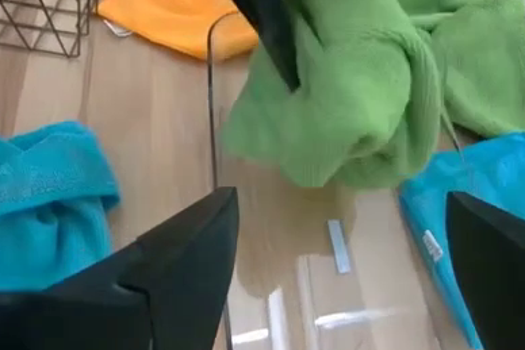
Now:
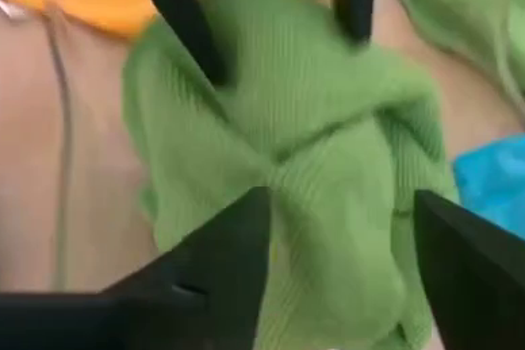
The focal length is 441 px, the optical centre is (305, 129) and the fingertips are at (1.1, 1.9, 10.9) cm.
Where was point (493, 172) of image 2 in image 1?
[433, 170]
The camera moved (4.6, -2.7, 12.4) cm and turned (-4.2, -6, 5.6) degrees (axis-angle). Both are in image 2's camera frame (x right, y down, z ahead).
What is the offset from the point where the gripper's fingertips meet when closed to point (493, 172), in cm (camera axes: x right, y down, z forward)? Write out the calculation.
Match in image 1: (433, 170)
Lens distortion: small
Without the rotation = (433, 170) rotated by (4.2, 6, -5.6) degrees = (486, 123)
Disparity in y = 123 - 172 = -49 px
Pixels from centre = 123 - 129 = -6 px
Depth = (focal length * move down - pixels from centre * move ahead) / disparity = (441 * (-2.7) - (-6) * 12.4) / (-49) = (-1190.7 - (-74.4)) / (-49) = -1116.3 / (-49) = 22.8 cm
Right of the camera = (x - centre x) * depth / focal length = (493 - 305) * 22.8 / 441 = 9.7 cm
Down from the camera = (y - centre y) * depth / focal length = (172 - 129) * 22.8 / 441 = 2.2 cm
Offset = (right, down, depth) - fingertips = (9.7, 2.2, 22.8) - (1.1, 1.9, 10.9) = (8.6, 0.3, 11.9) cm
Would the fingertips close on that exact spot? no
